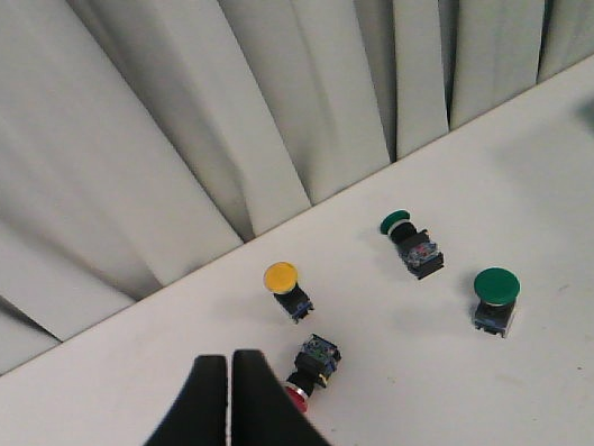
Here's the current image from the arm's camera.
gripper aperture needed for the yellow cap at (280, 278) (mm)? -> roughly 37 mm
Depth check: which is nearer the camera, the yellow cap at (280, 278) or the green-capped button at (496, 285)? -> the green-capped button
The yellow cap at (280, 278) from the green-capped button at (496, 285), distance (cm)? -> roughly 21.5 cm
